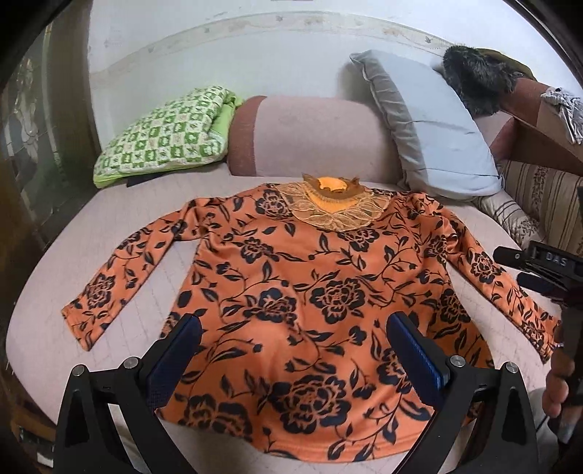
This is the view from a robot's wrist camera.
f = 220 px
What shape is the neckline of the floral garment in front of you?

The neckline is rounded.

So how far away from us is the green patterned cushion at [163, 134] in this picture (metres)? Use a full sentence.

The estimated depth of the green patterned cushion at [163, 134] from the camera is 0.542 m.

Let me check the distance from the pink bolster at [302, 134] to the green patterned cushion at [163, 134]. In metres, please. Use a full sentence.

A straight line from the pink bolster at [302, 134] to the green patterned cushion at [163, 134] would be 0.432 m long.

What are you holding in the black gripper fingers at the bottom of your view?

Nothing, they are empty.

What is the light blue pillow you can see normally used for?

It is normally used to support the head while resting or sleeping.

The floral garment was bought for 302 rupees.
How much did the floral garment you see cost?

It cost 302 rupees.

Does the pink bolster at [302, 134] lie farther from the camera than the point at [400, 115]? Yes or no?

Yes

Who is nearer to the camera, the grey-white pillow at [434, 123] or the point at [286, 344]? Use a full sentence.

For the grey-white pillow at [434, 123] versus the point at [286, 344], closer to the camera is the point at [286, 344].

